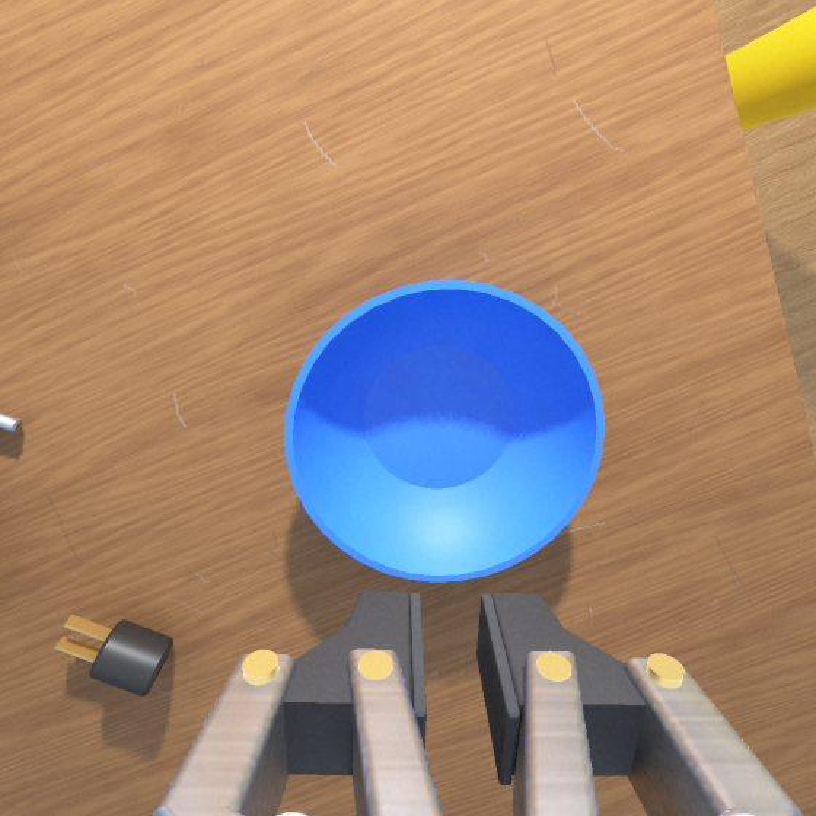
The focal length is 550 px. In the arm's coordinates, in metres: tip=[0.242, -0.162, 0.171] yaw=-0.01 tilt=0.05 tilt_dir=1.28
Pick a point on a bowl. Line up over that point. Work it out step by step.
Bowl: pixel (445, 430)
Spot straight below the gripper: (414, 400)
Error right in the image ≈ 0.013 m
Error up in the image ≈ -0.013 m
Image right, in the arm's axes = (cos(yaw), sin(yaw)) = (cos(-0.01), sin(-0.01)) = (1.000, -0.010)
Image up, in the arm's axes = (-sin(yaw), cos(yaw)) = (0.010, 1.000)
Move = error right × image right + error up × image up = 0.013 × (1.000, -0.010) + (-0.013) × (0.010, 1.000) = (0.013, -0.013) m
New position = tip + move = (0.242, -0.162) + (0.013, -0.013) = (0.255, -0.175) m
Distance to move = √(0.013² + (-0.013)²) = 0.018 m
Lined up already (within 0.02 m)? 0.018 < 0.02, so yes
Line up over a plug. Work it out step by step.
Plug: pixel (120, 653)
Spot straight below the gripper: (414, 400)
Error right in the image ≈ -0.124 m
Error up in the image ≈ -0.108 m
Image right, in the arm's axes = (cos(yaw), sin(yaw)) = (cos(-0.01), sin(-0.01)) = (1.000, -0.010)
Image up, in the arm's axes = (-sin(yaw), cos(yaw)) = (0.010, 1.000)
Move = error right × image right + error up × image up = -0.124 × (1.000, -0.010) + (-0.108) × (0.010, 1.000) = (-0.125, -0.107) m
New position = tip + move = (0.242, -0.162) + (-0.125, -0.107) = (0.117, -0.269) m
Distance to move = √((-0.125)² + (-0.107)²) = 0.165 m
Lined up already (within 0.02 m)? 0.165 ≥ 0.02, so no
